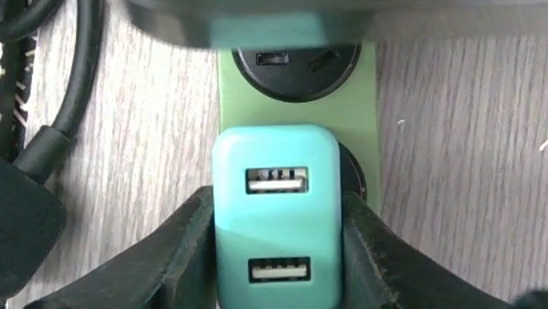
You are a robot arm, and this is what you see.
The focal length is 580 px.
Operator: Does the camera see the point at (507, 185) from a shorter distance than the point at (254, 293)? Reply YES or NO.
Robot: NO
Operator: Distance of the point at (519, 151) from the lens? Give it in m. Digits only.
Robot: 0.194
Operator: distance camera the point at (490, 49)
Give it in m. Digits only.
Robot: 0.192
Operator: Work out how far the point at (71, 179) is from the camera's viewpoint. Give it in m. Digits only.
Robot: 0.194
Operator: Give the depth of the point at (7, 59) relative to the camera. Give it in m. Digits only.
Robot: 0.192
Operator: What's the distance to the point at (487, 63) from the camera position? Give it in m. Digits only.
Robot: 0.192
